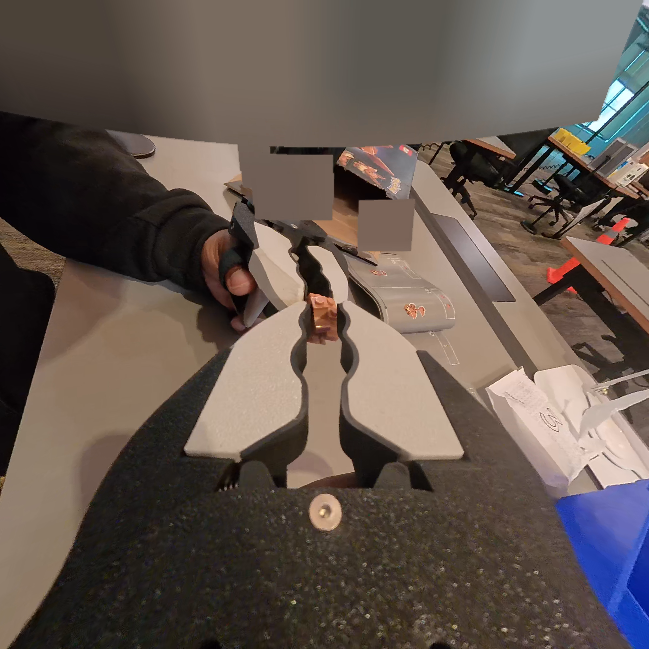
Question: How far from the grey tabletop at pixel 105,351 is the surface at 317,392 in cm? Roughly is fine.
Answer: 19

Question: How far from the surface at 541,388 is the surface at 6,490 in cm? Roughly is fine.
Answer: 58

Question: How far from the surface at 453,153 is the surface at 218,401 in cm? Roughly is fine.
Answer: 327

Question: How far from the surface at 597,448 is the surface at 62,355 in cm? Roughly is fine.
Answer: 60

